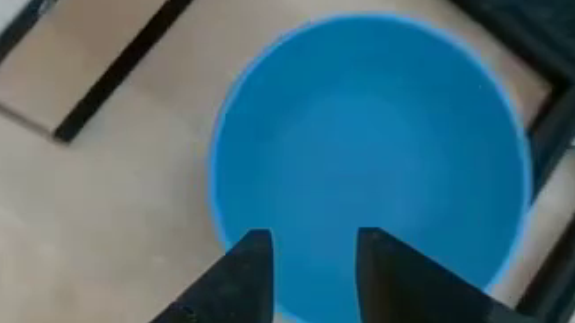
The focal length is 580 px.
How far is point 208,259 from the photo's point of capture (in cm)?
30.9

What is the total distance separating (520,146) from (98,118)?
216 millimetres

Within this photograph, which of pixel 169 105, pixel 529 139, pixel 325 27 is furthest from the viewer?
pixel 529 139

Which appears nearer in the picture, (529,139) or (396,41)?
(396,41)

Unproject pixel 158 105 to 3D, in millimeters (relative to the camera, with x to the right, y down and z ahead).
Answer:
(-70, -30, 309)

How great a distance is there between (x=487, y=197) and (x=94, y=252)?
205mm

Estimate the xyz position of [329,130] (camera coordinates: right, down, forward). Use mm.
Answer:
(23, -17, 324)

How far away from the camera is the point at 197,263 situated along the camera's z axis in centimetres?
30.8

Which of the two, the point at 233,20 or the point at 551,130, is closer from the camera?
the point at 233,20

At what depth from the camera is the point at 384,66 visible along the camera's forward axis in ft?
1.014

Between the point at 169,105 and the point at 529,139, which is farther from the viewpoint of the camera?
the point at 529,139

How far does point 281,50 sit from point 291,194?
8.3 cm

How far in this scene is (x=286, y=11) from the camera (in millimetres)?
327

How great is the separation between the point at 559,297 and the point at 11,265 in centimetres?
30.2

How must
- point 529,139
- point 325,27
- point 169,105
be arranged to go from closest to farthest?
point 325,27 < point 169,105 < point 529,139

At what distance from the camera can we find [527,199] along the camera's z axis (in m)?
0.283

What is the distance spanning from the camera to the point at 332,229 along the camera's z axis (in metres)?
0.318

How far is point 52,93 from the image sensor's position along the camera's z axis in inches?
11.77

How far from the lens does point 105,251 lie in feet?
0.980

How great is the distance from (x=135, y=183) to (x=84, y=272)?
0.175ft

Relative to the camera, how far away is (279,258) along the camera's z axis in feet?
1.005

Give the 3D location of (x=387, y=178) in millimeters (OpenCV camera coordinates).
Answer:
(56, 9, 327)

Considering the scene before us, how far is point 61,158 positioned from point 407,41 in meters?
0.189
